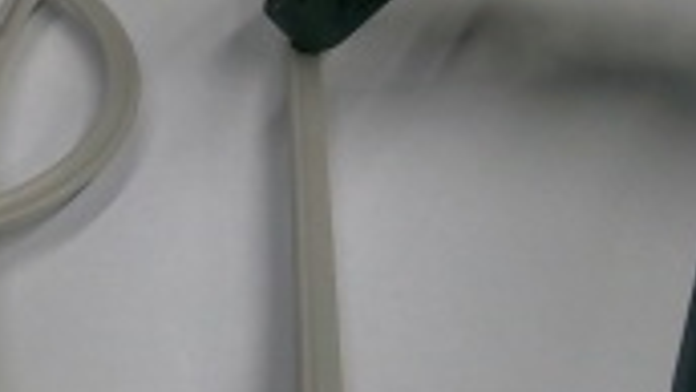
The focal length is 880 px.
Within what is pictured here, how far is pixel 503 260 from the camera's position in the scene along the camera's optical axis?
0.265 metres

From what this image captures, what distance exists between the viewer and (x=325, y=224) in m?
0.249

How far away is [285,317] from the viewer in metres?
0.225

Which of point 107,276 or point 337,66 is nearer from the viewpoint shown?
point 107,276

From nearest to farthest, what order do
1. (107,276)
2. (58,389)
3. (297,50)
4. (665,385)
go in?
(58,389) < (107,276) < (665,385) < (297,50)

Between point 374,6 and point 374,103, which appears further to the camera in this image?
point 374,103

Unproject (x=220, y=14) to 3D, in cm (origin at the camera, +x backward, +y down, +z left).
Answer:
(-30.9, -6.5, 4.6)

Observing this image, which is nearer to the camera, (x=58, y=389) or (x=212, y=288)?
(x=58, y=389)

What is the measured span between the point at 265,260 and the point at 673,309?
119 millimetres

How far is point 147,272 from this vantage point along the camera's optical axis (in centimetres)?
22.1

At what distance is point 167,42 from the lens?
0.289m

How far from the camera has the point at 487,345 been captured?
0.788 ft

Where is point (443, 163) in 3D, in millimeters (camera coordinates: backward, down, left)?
(-286, -10, -28)

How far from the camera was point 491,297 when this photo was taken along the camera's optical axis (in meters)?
0.253

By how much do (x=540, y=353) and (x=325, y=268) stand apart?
60mm

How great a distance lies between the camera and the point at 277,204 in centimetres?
25.2

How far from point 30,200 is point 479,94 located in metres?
0.164

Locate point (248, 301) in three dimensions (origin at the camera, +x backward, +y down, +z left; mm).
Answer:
(-225, 27, 26)

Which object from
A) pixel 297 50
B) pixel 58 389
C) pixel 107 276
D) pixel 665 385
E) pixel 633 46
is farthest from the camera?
pixel 633 46

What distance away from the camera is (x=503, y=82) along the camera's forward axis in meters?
0.328

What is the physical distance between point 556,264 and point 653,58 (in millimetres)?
134

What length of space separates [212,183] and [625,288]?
0.399ft
